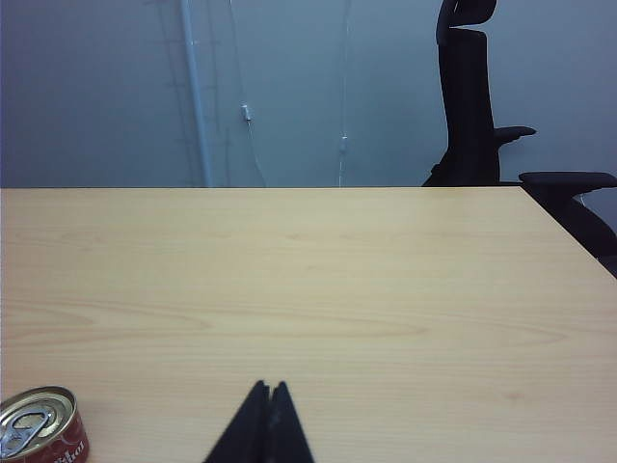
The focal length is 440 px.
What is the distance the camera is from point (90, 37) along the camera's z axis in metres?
1.853

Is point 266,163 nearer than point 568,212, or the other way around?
point 568,212

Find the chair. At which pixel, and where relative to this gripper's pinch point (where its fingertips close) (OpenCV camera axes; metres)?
(472,96), offset (0.485, -0.436, 1.225)

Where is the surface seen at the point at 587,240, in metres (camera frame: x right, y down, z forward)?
(0.779, 0.030, 1.256)

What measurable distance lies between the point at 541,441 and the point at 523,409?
0.088ft

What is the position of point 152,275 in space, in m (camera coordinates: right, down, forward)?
(-0.180, 0.051, 0.491)

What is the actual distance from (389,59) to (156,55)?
0.985 metres

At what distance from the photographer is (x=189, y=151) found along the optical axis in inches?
80.56

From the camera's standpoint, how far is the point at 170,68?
6.214ft

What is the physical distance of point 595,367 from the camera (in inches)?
13.61

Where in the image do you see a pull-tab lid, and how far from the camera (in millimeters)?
(39,424), 258 millimeters

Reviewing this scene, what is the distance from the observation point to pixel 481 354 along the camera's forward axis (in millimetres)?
363

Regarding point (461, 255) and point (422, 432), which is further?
point (461, 255)

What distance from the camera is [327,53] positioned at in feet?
5.985

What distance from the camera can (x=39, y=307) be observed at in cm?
43.9

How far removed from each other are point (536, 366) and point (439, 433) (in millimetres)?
112

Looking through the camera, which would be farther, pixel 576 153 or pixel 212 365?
pixel 576 153

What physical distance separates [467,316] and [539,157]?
69.03 inches

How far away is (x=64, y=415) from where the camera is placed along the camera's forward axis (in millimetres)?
265
